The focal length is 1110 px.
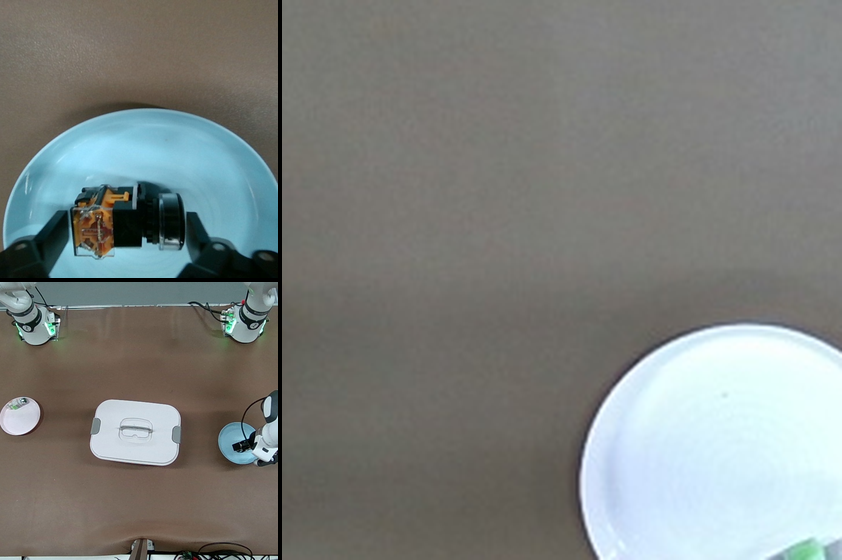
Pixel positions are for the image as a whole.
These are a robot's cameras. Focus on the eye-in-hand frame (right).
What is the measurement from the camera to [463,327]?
25.03 inches

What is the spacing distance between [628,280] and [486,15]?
0.16m

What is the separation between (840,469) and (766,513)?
0.161 ft

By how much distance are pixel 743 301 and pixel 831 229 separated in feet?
0.21

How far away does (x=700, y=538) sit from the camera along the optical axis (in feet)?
2.05

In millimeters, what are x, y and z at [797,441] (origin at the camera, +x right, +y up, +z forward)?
(133, -91, 611)

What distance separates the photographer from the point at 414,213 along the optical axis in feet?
2.08

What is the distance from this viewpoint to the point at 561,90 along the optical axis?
614 mm

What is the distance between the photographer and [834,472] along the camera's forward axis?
23.97 inches

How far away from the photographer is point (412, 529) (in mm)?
653

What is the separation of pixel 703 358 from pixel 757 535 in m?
0.11

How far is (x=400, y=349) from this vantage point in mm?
642

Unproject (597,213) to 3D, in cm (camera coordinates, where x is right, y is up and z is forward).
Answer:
(2.1, 3.7, 61.7)

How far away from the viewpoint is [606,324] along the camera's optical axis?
62.3cm

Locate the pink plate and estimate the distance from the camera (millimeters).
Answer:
(735, 444), 617 millimeters

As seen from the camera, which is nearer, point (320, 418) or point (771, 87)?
point (771, 87)
